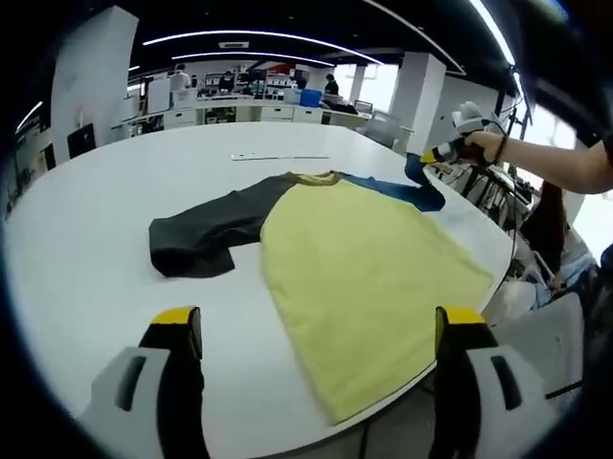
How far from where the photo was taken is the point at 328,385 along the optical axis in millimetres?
136

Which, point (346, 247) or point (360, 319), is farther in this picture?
point (346, 247)

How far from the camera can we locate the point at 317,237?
0.963ft

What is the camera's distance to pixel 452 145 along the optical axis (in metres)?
0.331

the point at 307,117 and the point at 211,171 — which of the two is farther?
the point at 307,117

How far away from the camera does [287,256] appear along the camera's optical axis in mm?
255

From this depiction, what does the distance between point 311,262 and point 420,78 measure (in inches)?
187.87

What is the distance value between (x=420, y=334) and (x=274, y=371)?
16.4cm

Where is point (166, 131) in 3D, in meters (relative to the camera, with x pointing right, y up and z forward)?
(-0.745, 0.467, 0.724)

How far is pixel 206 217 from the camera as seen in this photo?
275 millimetres

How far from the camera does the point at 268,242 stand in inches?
10.58

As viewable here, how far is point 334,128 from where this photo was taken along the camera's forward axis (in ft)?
3.528

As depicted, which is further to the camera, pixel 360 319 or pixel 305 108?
pixel 305 108

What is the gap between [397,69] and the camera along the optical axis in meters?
3.853

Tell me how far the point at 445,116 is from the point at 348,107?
3.244m

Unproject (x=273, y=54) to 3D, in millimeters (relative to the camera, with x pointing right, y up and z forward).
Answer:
(-1329, 5421, 4595)

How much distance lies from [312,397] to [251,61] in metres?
7.281
